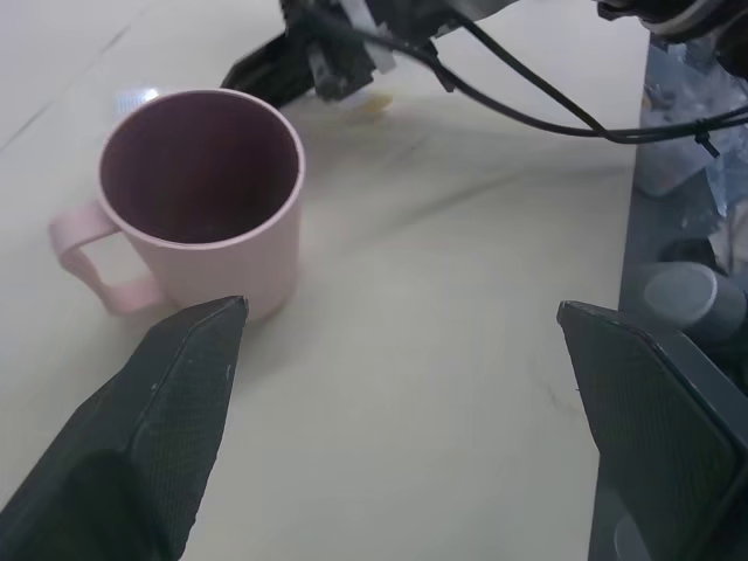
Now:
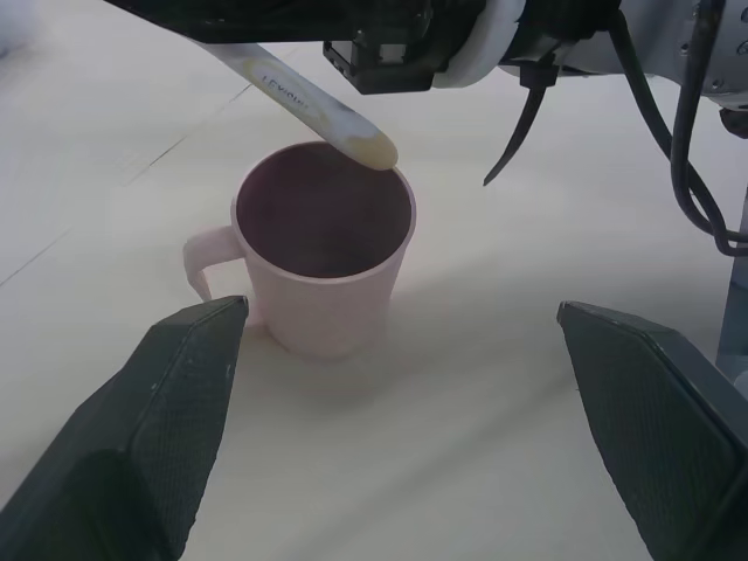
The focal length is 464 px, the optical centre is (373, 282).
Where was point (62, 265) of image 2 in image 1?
out of view
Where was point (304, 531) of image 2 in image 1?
[257, 511]
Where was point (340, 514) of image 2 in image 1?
[291, 488]
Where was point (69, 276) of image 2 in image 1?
out of view
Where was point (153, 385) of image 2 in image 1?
on the gripper
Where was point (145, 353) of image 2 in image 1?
on the gripper
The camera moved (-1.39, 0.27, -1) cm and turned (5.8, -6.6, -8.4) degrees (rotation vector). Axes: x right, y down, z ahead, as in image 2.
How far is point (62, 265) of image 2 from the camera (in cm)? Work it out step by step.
In image 1: out of view, so can't triangulate
Estimated depth ≈ 28.5 cm
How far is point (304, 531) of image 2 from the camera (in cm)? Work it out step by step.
In image 1: (257, 511)
Lens distortion: small
Corrected for the turn = (257, 511) rotated by (-5.8, 6.6, 8.4) degrees = (271, 549)
Parallax in x = 271 - 304 = -33 px
Pixels from centre = 271 - 373 = -102 px
Depth = (focal length * move right - pixels from centre * move ahead) / parallax = (464 * (-1.39) - (-102) * (-1)) / (-33) = (-644.96 - 102) / (-33) = -746.96 / (-33) = 22.6 cm
